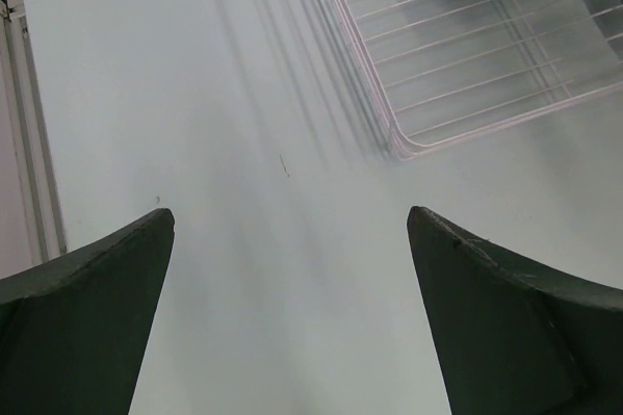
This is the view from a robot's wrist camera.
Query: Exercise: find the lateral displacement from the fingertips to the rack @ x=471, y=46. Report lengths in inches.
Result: Right: 8.1 inches.
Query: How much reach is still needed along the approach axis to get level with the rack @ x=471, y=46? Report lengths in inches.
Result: Around 12.6 inches.
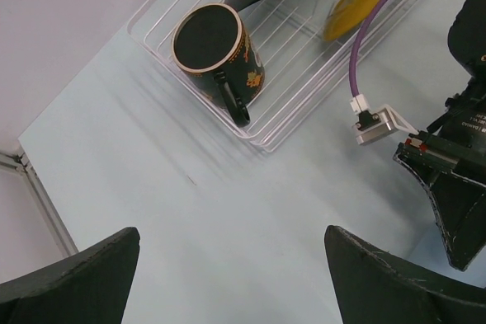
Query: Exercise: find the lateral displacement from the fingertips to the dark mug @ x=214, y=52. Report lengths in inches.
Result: Left: 0.9 inches.
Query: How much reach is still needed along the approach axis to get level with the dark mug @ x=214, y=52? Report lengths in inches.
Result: Around 13.0 inches.
